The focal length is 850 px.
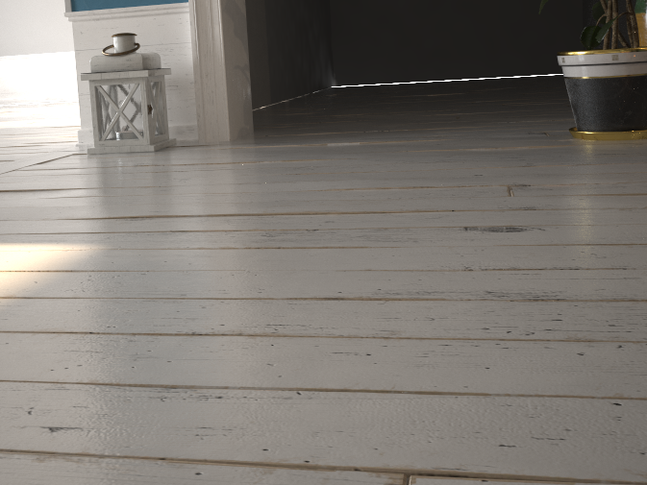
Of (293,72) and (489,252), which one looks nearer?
(489,252)

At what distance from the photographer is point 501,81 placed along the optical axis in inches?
321

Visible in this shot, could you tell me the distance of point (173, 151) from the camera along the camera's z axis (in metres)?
3.28

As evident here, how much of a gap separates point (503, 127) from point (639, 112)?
2.42 feet

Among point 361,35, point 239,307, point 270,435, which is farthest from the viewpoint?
point 361,35

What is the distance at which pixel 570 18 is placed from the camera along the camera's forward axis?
891 centimetres

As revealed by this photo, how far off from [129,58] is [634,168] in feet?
6.38

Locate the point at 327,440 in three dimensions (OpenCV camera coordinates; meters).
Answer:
(0.00, 0.17, 0.75)

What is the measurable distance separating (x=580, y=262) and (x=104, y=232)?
92 centimetres

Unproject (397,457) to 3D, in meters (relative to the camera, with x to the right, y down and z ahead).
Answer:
(0.06, 0.17, 0.72)

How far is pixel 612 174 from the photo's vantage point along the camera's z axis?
2.13 metres

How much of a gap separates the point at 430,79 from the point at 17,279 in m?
8.29

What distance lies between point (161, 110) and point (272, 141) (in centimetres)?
49

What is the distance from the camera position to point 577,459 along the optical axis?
71cm

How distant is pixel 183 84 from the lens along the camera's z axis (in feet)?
11.7

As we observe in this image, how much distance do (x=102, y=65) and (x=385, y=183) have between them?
5.36 feet

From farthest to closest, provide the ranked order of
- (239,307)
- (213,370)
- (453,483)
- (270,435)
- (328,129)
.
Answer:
(328,129) → (239,307) → (213,370) → (270,435) → (453,483)

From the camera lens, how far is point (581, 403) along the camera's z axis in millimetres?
809

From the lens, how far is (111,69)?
3.28 m

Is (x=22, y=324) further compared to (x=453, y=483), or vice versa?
(x=22, y=324)

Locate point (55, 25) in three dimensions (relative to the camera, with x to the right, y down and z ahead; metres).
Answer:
(-3.21, -2.59, 9.80)

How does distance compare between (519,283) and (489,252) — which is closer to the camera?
(519,283)

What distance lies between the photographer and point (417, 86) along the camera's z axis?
26.1ft
